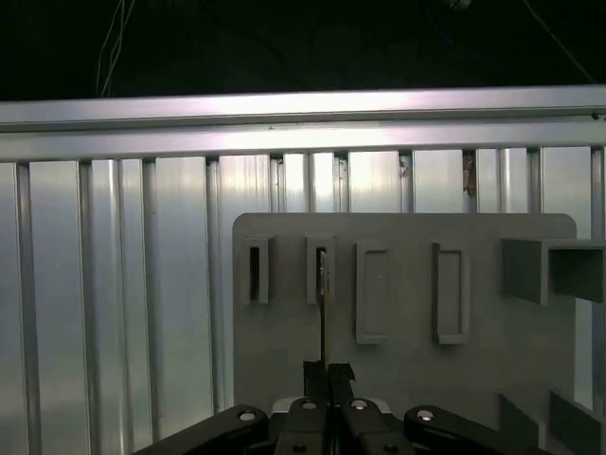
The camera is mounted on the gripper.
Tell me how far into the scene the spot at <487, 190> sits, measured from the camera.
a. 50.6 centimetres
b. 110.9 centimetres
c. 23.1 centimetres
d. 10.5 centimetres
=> c
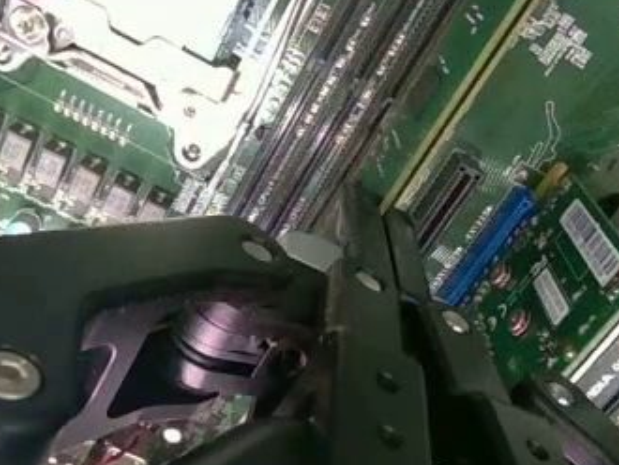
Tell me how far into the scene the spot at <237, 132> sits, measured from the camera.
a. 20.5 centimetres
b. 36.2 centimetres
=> a
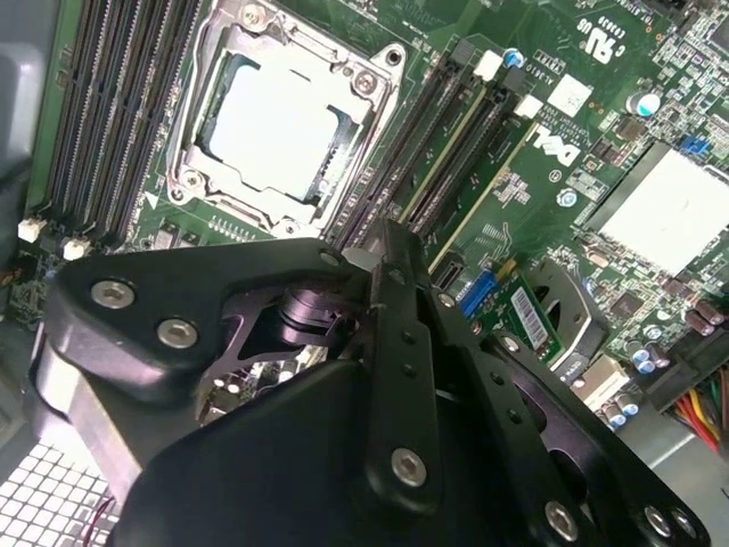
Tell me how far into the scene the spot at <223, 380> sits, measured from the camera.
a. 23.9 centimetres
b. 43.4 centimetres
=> a
